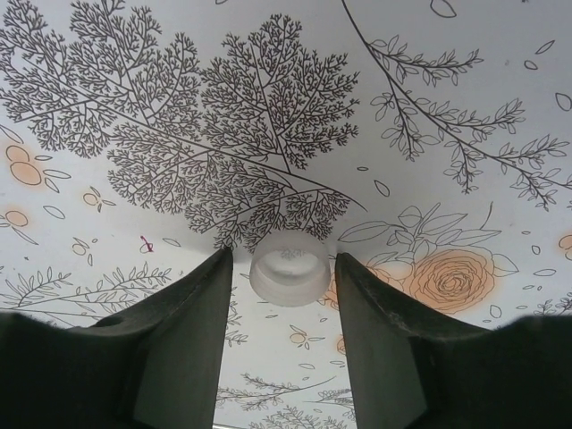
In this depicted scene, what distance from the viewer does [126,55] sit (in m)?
0.110

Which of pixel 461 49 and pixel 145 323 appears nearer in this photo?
pixel 145 323

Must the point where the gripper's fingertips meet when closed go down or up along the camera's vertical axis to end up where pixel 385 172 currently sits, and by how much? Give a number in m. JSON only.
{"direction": "up", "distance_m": 0.034}

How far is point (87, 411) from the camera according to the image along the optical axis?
0.048m

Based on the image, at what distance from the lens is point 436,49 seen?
4.17 inches

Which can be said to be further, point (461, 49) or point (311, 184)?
point (311, 184)

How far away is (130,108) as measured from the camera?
0.119 meters

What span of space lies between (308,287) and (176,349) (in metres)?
0.084

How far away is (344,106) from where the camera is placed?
0.381ft

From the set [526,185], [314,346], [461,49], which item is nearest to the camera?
[461,49]

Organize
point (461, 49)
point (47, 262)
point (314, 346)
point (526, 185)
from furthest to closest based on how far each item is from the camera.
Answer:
point (314, 346), point (47, 262), point (526, 185), point (461, 49)

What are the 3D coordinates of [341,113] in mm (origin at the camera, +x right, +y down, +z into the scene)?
(18, -33, 117)

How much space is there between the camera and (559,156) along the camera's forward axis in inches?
4.82

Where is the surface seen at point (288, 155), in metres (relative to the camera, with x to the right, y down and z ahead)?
(0.000, -0.021, 0.126)

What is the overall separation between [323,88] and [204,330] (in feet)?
0.271

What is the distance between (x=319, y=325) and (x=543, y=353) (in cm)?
14.5

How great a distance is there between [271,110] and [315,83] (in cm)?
1.7

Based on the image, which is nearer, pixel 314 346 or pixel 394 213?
pixel 394 213

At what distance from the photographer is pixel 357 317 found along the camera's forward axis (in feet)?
0.340

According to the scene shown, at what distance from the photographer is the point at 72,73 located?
0.372 feet

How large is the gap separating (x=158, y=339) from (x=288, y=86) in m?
0.084

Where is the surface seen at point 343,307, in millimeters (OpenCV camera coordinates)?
(20, 34, 125)

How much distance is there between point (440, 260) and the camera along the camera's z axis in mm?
148

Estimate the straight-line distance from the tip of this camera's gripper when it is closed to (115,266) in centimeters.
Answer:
7.6

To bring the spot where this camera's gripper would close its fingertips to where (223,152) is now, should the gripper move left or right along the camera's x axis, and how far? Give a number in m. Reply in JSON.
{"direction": "left", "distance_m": 0.021}

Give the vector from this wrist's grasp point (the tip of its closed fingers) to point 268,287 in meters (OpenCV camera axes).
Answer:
(-0.007, 0.013, 0.005)
